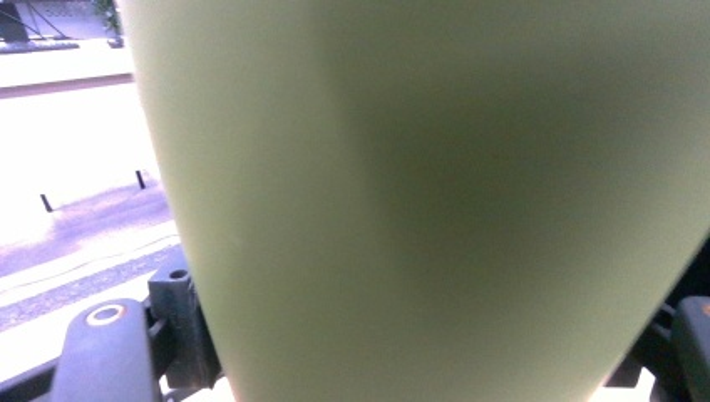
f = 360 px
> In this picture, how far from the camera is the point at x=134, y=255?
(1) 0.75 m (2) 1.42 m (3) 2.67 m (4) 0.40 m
2
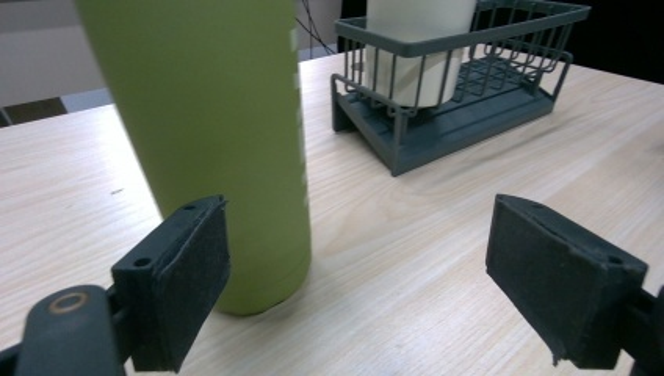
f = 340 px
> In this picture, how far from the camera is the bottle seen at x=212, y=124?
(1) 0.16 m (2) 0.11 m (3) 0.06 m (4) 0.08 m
2
